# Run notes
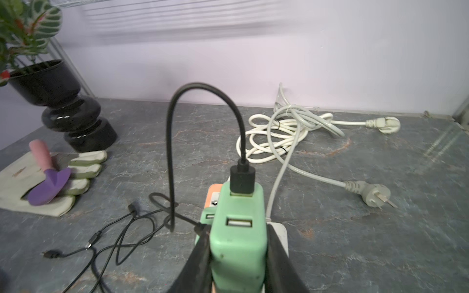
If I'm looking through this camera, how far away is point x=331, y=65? 39.2 centimetres
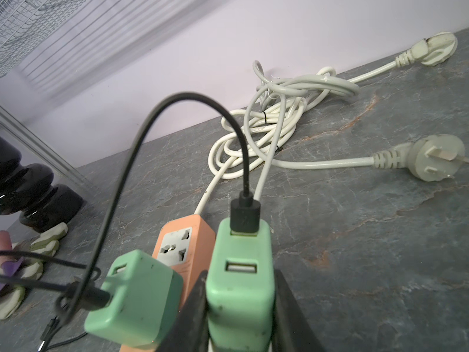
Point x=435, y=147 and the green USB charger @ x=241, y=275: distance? 16.8 centimetres
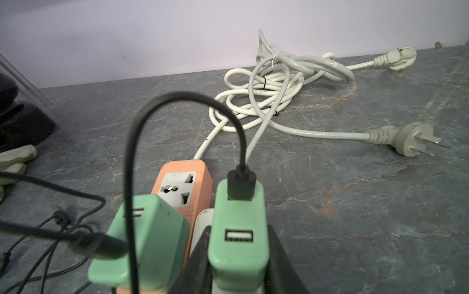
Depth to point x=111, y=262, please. 8.1 centimetres
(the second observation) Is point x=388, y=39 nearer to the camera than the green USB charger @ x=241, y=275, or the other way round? the green USB charger @ x=241, y=275
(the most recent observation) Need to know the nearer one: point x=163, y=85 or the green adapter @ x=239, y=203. the green adapter @ x=239, y=203
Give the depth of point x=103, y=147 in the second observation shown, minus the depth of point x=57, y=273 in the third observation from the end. 40.5 centimetres
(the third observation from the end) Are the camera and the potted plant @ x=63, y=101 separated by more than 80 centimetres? no
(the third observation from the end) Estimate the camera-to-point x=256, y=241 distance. 6.8 centimetres
